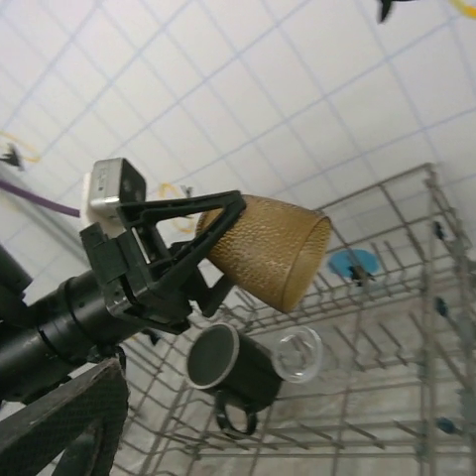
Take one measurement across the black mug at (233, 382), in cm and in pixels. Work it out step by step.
Real span: about 11.5 cm
Opposite edges: (189, 355), (268, 405)
Span in pixels = sqrt((268 - 189)^2 + (405 - 355)^2) = 93 px
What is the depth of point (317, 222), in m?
0.25
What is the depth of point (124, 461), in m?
0.57
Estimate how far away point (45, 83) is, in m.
0.58
